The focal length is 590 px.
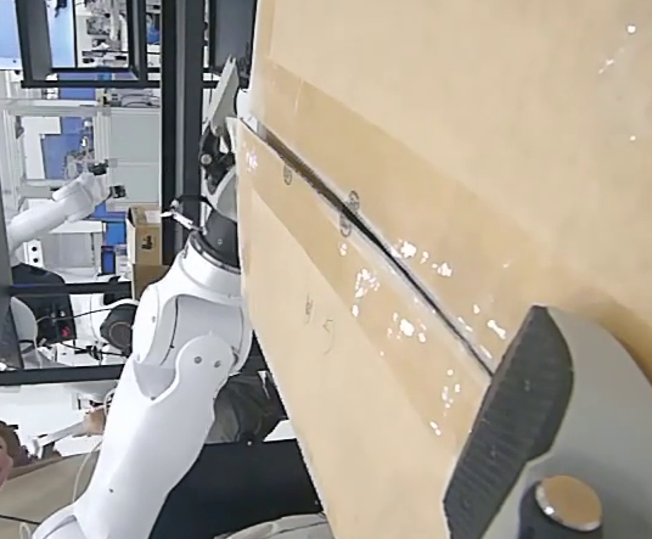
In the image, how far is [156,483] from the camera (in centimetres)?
54.5

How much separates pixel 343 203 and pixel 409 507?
9.4cm

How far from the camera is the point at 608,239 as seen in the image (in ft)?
0.336

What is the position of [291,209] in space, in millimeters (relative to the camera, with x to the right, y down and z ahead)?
(-16, -23, 246)

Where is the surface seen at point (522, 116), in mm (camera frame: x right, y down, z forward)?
(38, -29, 120)

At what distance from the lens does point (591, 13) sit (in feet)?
0.344

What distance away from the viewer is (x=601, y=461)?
0.262 ft

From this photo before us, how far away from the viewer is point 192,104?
809mm

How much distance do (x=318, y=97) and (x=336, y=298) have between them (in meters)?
0.073

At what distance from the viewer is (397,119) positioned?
16.5cm

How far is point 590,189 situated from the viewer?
4.15 inches

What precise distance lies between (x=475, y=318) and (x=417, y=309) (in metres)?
0.024

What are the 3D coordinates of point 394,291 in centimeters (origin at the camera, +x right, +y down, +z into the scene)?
(1.8, 0.7, 16.8)

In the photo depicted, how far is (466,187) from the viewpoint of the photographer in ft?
0.452

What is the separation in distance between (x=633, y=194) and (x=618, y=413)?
0.116ft

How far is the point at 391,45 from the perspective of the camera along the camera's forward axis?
16.7cm
